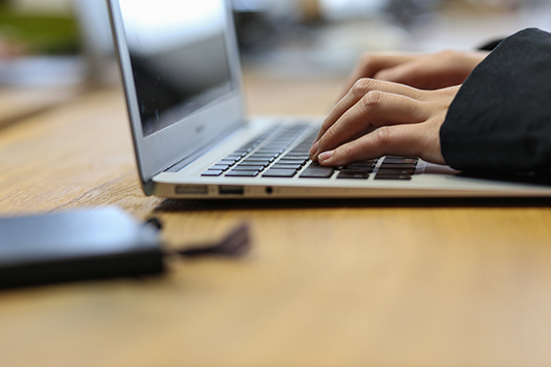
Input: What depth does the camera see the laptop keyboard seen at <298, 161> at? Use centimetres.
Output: About 46.4 cm
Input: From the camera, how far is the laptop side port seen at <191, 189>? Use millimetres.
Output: About 433 mm
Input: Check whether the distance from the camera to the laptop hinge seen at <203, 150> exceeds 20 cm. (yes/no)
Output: Yes
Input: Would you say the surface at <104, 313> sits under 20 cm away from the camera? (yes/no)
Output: No
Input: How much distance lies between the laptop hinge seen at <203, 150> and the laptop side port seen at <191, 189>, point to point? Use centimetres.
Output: About 9.2 cm
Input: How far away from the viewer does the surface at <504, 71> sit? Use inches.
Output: About 17.0 in
